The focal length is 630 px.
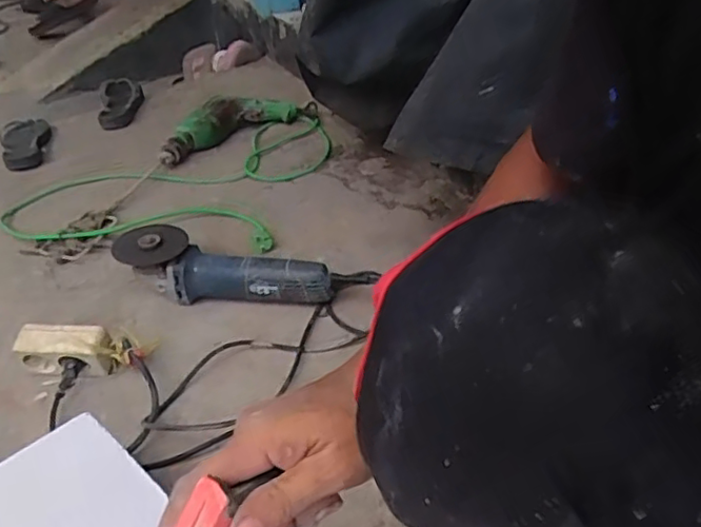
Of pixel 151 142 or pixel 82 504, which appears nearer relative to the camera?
pixel 82 504

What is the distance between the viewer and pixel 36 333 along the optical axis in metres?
0.731

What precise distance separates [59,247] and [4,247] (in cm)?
10.3

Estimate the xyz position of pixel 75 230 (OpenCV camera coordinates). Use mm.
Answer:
(-436, -52, 1004)

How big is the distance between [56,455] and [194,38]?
1.418 metres

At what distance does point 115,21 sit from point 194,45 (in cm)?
30.4

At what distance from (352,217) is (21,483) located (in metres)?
0.636

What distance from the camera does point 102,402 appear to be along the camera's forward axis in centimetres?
73.5

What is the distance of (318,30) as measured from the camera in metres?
0.927

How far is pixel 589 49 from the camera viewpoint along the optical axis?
1.094ft

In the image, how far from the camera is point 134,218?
102.8 cm

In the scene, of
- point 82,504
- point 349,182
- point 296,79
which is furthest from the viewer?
point 296,79

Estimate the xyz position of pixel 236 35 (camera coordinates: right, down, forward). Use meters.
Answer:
(-0.294, -0.586, 1.632)

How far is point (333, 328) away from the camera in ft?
2.671

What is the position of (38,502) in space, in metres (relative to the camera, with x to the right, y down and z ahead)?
(-0.256, 0.196, 0.520)

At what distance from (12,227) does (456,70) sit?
73.2 centimetres

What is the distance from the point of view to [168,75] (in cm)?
178.7

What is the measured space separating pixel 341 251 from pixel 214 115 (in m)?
0.455

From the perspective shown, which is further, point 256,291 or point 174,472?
point 256,291

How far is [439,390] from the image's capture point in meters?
0.201

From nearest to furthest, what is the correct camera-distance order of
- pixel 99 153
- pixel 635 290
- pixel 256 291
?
pixel 635 290 → pixel 256 291 → pixel 99 153

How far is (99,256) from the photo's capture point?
0.953m

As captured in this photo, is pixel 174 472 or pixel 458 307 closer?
pixel 458 307
